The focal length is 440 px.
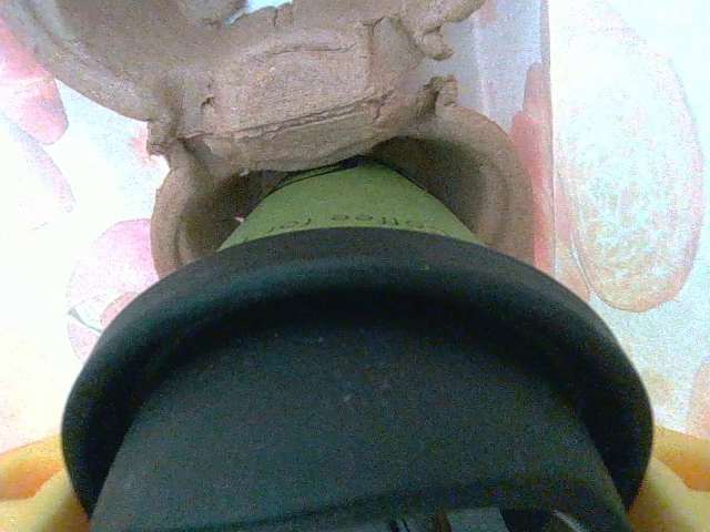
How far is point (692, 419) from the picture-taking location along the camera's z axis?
224 millimetres

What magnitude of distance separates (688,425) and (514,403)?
242mm

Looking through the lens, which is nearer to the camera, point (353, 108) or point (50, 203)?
point (353, 108)

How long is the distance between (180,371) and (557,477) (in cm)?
4.9

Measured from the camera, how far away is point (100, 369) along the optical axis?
0.060 metres

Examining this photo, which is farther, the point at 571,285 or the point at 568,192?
the point at 571,285

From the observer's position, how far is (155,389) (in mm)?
61

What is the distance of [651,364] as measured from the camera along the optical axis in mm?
202

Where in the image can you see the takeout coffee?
(344, 216)

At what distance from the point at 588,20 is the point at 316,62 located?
0.085 meters

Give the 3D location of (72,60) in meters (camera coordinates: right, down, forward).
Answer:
(-0.069, -0.051, 0.107)

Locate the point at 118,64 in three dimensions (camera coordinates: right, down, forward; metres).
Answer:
(-0.058, -0.051, 0.108)

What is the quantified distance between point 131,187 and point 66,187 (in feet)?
0.073

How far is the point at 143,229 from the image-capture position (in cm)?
15.8

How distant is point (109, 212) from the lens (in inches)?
6.06

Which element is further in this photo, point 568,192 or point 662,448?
point 568,192

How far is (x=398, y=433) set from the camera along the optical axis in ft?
0.148

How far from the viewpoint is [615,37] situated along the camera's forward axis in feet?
0.425

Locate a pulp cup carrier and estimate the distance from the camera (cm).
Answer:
[322, 78], 10.4 cm
